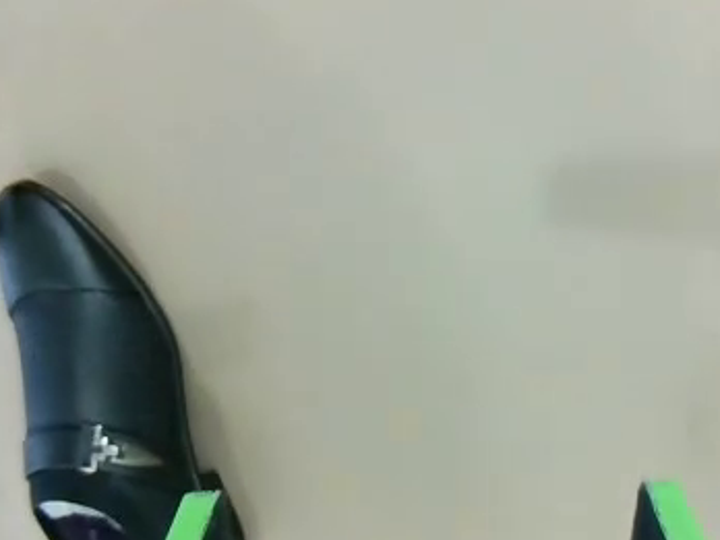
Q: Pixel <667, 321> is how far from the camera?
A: 32.6cm
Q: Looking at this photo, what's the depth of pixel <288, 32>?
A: 35.0cm
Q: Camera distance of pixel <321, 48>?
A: 34.6cm
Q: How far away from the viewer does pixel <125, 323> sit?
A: 39.7cm
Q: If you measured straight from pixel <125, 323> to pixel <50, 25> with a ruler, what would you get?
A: 17.7cm
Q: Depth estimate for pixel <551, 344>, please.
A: 34.9cm
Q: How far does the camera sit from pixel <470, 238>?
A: 34.8cm
